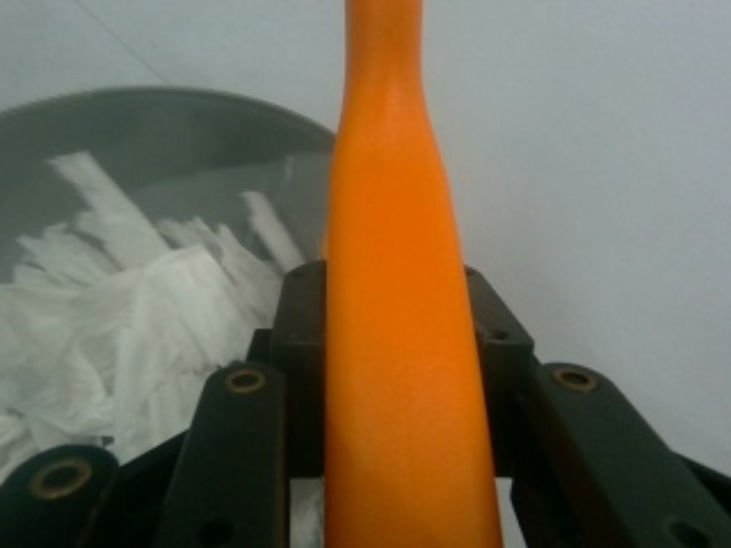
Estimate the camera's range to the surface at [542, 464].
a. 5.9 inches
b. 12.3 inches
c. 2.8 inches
c
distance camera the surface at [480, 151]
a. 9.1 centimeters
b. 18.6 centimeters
b
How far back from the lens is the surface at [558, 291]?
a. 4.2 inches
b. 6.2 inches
b
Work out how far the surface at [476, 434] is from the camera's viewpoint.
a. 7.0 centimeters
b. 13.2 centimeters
a
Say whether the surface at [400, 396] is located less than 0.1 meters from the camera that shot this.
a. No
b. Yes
b
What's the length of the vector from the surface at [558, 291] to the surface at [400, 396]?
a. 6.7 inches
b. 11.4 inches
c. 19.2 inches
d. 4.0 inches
d
